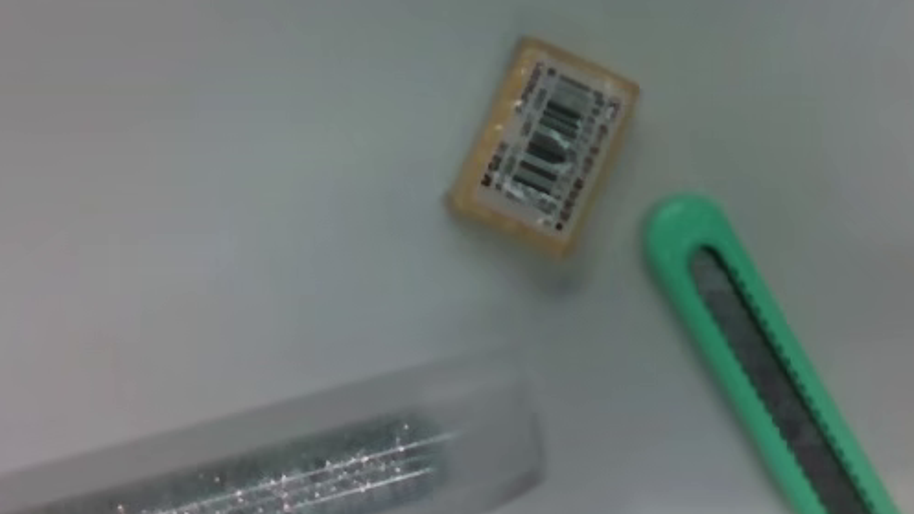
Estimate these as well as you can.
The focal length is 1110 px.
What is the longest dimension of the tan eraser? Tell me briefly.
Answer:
around 0.031 m
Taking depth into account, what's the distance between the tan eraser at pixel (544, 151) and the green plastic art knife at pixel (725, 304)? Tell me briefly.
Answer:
roughly 0.041 m
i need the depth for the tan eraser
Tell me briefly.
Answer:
0.181 m, roughly.
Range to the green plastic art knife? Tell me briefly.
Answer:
0.190 m from the camera.
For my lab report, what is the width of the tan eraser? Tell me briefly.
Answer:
0.022 m or so.
